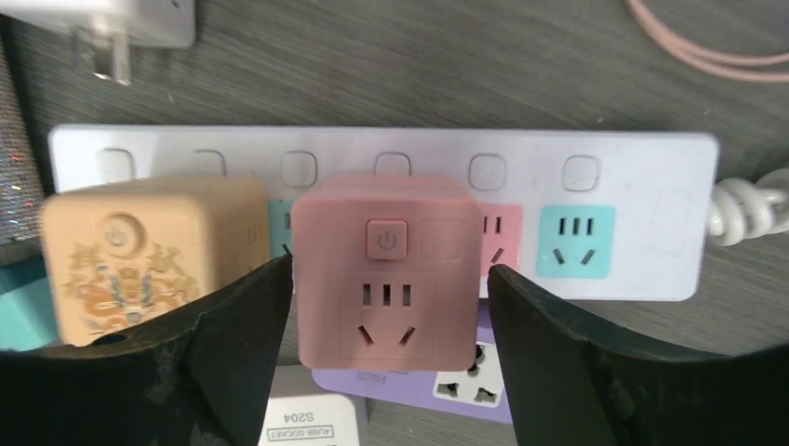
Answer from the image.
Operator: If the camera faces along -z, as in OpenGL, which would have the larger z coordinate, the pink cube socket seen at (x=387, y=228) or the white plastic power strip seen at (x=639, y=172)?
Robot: the pink cube socket
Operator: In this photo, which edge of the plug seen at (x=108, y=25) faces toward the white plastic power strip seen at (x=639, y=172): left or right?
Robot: right
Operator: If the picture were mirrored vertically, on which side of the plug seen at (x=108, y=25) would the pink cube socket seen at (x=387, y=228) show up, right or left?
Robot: right
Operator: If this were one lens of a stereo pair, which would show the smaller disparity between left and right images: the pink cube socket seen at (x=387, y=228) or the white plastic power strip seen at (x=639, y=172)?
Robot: the white plastic power strip
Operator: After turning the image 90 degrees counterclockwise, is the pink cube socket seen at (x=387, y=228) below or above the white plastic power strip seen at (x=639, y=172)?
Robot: below
